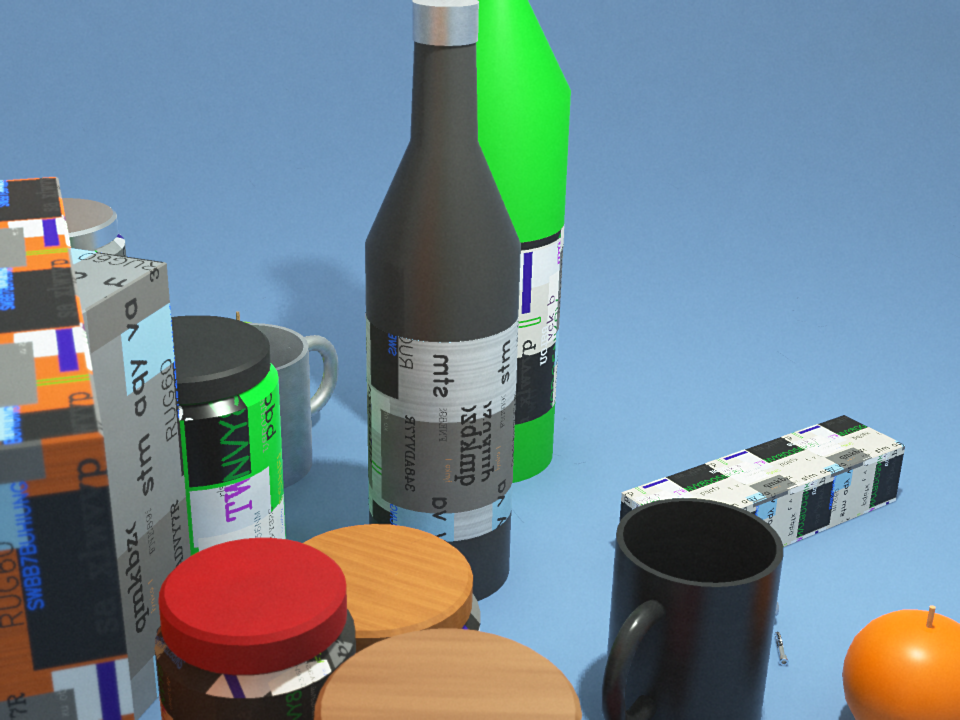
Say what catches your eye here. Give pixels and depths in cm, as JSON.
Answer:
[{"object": "jar", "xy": [251, 631], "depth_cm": 40.2}]

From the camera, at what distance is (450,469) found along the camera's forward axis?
2.109 ft

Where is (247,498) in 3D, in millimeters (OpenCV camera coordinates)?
(-117, 70, 655)

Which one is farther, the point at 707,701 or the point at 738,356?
the point at 738,356

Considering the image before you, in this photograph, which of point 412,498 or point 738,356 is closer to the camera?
point 412,498

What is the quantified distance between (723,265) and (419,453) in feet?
1.94

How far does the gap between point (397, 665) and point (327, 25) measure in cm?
194.2

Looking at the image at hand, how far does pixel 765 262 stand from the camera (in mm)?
1170

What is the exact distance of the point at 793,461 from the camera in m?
0.75

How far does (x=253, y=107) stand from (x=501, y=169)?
102.2 centimetres

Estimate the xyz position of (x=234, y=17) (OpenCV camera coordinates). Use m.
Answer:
(-0.426, -0.594, 2.260)

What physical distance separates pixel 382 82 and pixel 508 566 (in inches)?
48.31

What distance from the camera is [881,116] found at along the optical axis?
5.552ft

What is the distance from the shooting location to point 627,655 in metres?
0.53

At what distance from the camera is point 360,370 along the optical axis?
94.1 centimetres

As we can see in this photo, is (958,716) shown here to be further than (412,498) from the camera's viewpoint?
No

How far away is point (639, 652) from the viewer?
567mm

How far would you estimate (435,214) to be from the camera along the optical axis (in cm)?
59.9
